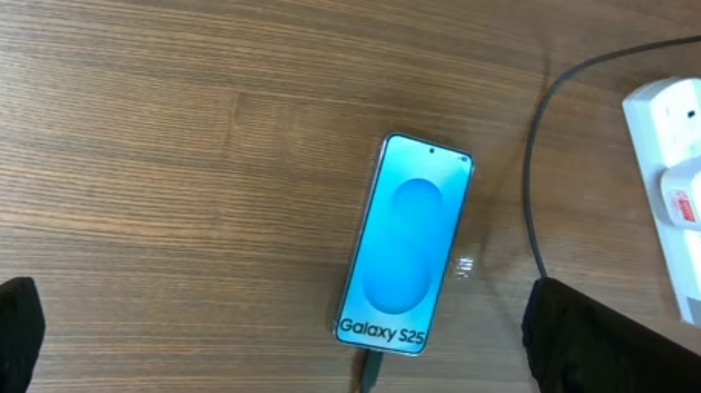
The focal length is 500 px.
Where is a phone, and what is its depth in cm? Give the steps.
Position in the image: (422, 174)
Opposite edges: (377, 348), (431, 144)
Apparent span = √((431 - 377)² + (348 - 144)²) = 211 px
True span ≈ 14.4 cm
Distance from the camera = focal length × true span / apparent span = 500 × 14.4 / 211 = 34.1 cm
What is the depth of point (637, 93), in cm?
39.0
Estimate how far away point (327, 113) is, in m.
0.333
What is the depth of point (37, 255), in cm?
29.2
